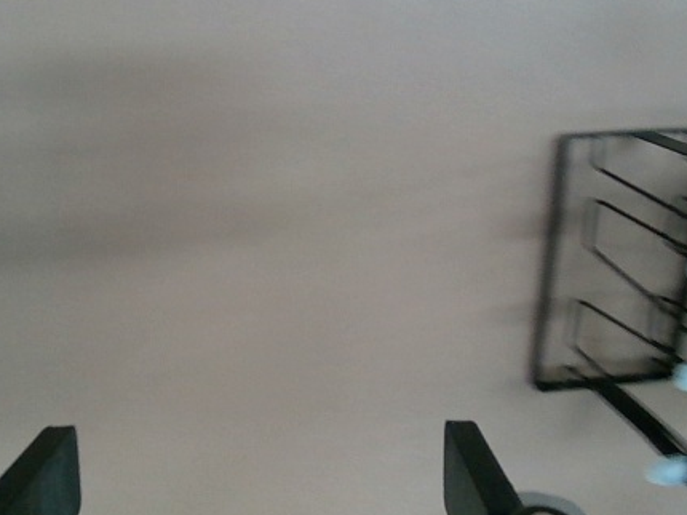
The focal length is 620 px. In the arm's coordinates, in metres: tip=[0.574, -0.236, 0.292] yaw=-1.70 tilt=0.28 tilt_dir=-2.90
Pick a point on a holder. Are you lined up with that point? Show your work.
Holder: at (619, 274)
Going straight down, the gripper lands at: (244, 146)
Error right in the image ≈ 0.305 m
Error up in the image ≈ -0.122 m
Image right, in the arm's axes = (cos(yaw), sin(yaw)) = (cos(-1.70), sin(-1.70)) = (-0.129, -0.992)
Image up, in the arm's axes = (-sin(yaw), cos(yaw)) = (0.992, -0.129)
Move = error right * image right + error up * image up = 0.305 * (-0.129, -0.992) + (-0.122) * (0.992, -0.129) = (-0.160, -0.287) m
Goal = tip + move = (0.574, -0.236) + (-0.160, -0.287) = (0.414, -0.523) m
Length of the move = sqrt((-0.160)^2 + (-0.287)^2) = 0.329 m
Lined up (within 0.02 m)? 0.329 >= 0.02, so no
